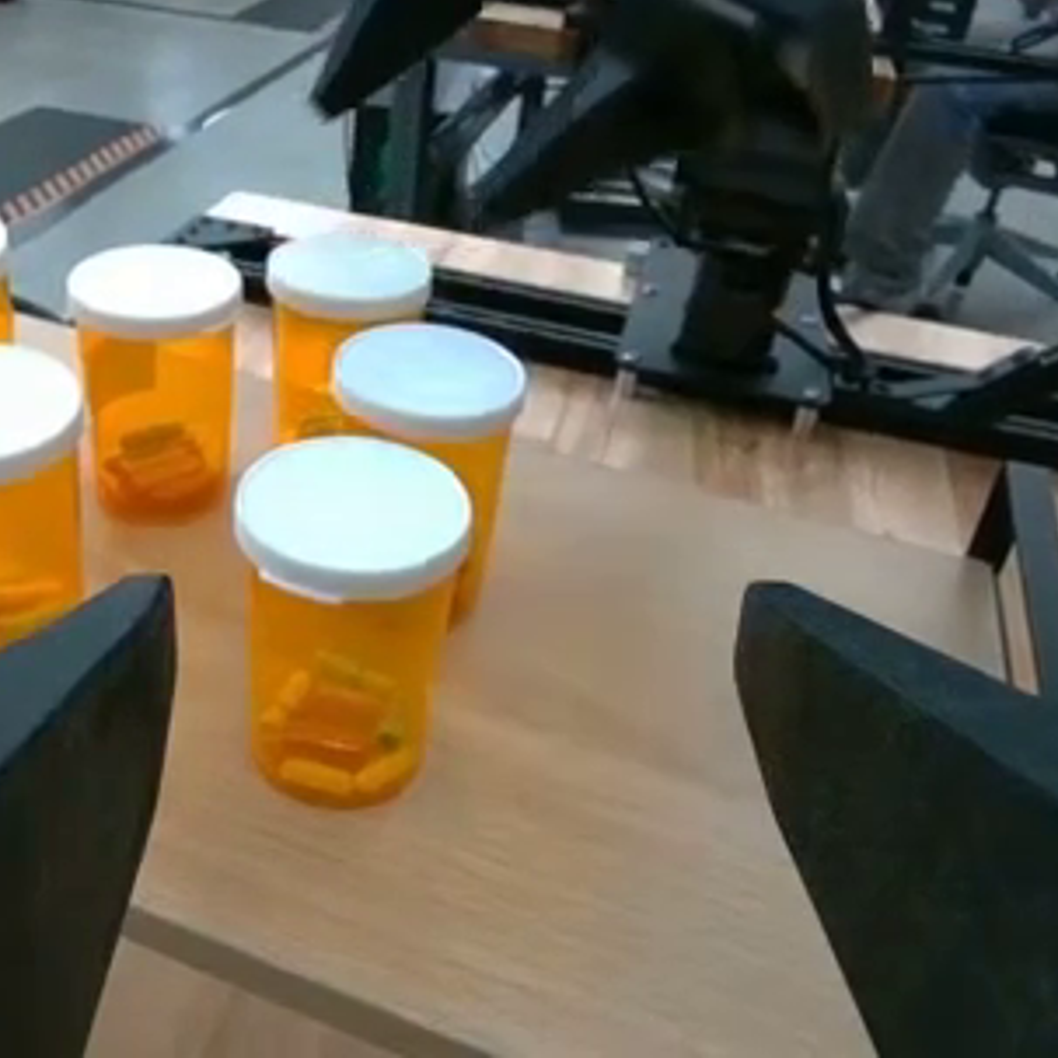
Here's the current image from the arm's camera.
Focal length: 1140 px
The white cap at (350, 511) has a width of 1.7 inches.
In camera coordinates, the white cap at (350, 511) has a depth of 8.3 inches.
